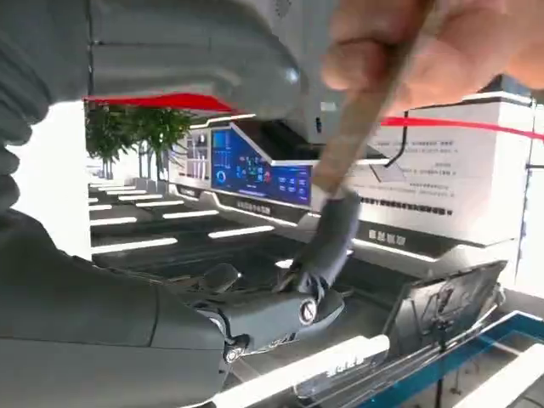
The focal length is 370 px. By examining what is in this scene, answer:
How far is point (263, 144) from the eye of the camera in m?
1.137

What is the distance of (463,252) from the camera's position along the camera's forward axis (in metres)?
4.740

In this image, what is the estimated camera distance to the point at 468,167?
4.638m

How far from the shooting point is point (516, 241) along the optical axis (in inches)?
201.77

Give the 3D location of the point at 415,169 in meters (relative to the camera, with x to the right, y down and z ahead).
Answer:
(2.018, -0.485, 5.212)

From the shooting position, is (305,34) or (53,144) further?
(53,144)

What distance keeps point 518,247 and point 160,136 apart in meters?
5.070

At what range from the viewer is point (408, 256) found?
5.351m

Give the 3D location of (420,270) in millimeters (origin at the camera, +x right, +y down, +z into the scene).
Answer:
(2094, 945, 5210)

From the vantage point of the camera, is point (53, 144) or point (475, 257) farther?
point (475, 257)

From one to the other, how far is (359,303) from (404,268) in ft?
2.832

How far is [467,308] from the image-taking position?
3135mm

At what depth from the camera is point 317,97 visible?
1.196 meters

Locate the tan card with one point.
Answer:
(367, 110)

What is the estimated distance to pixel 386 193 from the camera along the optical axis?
18.438 feet

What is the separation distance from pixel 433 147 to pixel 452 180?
1.723 feet

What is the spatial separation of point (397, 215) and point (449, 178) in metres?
0.954

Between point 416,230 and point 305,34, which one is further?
point 416,230
